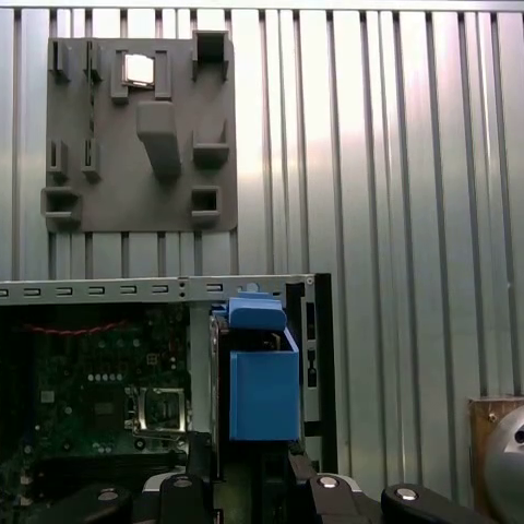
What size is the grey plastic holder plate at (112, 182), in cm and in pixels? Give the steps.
Physical size ≈ 21.3 cm
Opposite edges: (137, 40), (139, 231)
Size in pixels = √((139 - 137)² + (231 - 40)²) = 191 px
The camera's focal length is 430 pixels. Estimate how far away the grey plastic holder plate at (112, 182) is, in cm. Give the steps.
Distance from the camera = focal length × physical size / size in pixels = 430 × 21.3 / 191 = 48.0 cm
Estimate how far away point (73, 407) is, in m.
0.441
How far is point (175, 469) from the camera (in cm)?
43.6
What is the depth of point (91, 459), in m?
0.438
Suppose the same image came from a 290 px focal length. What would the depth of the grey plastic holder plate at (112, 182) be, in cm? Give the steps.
Distance from the camera = focal length × physical size / size in pixels = 290 × 21.3 / 191 = 32.3 cm
